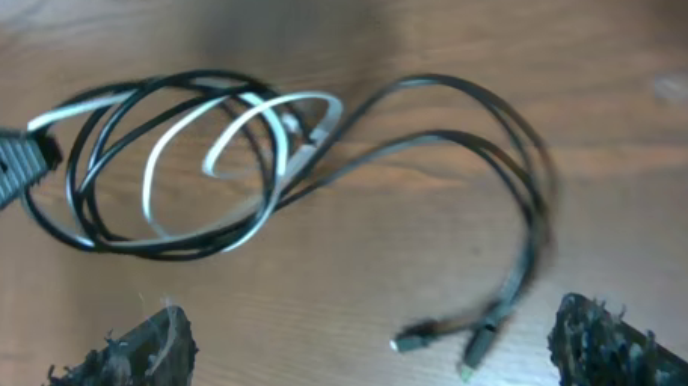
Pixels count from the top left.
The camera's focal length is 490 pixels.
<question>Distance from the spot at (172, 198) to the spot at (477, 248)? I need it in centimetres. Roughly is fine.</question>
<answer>29 centimetres</answer>
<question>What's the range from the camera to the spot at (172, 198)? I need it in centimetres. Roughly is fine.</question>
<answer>46 centimetres</answer>
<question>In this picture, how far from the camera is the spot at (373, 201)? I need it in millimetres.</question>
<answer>331 millimetres</answer>
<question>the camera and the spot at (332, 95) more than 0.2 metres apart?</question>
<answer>Yes</answer>
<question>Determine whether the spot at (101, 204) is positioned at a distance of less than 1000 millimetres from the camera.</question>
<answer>Yes</answer>
